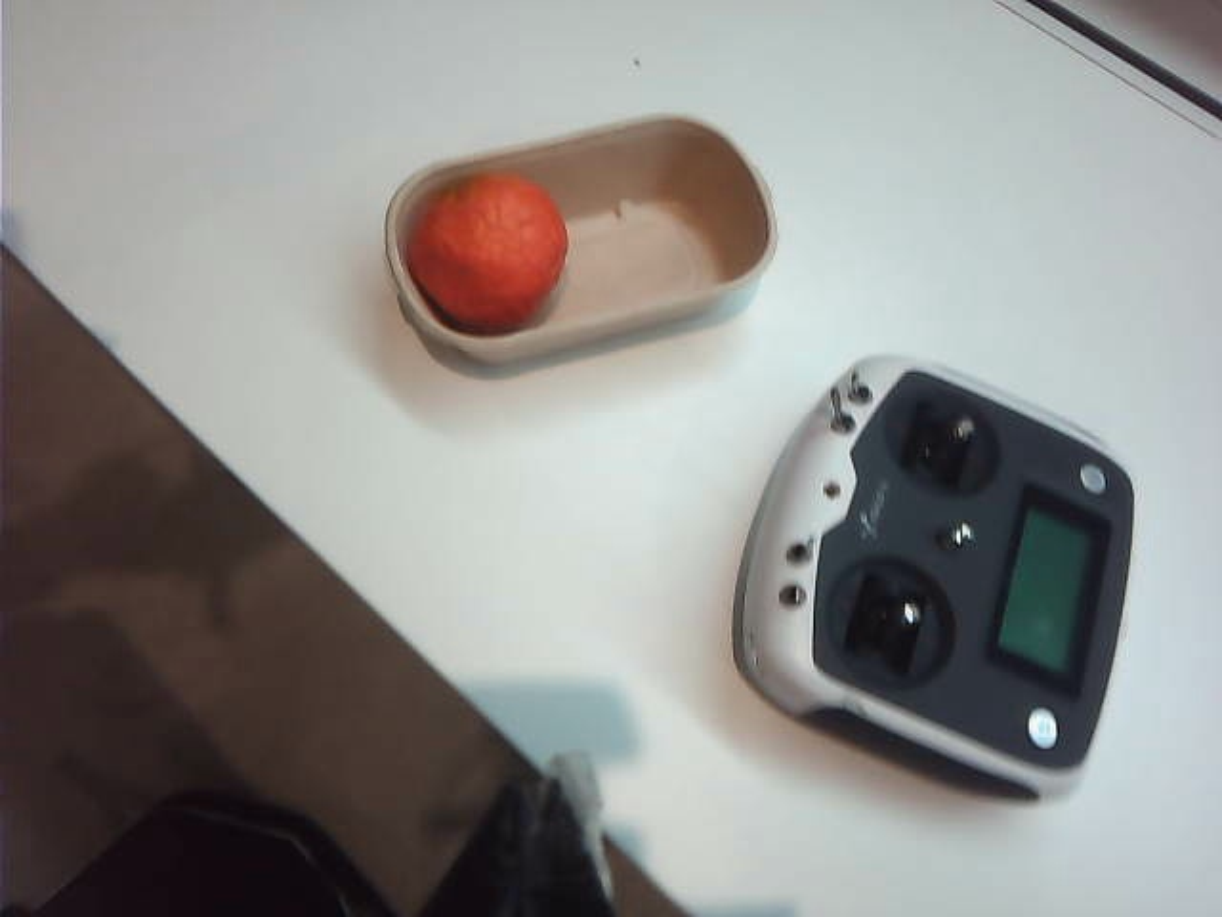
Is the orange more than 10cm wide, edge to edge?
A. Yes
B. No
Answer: B
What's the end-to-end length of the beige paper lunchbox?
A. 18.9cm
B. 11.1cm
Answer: A
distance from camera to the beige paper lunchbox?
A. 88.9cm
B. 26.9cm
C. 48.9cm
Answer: C
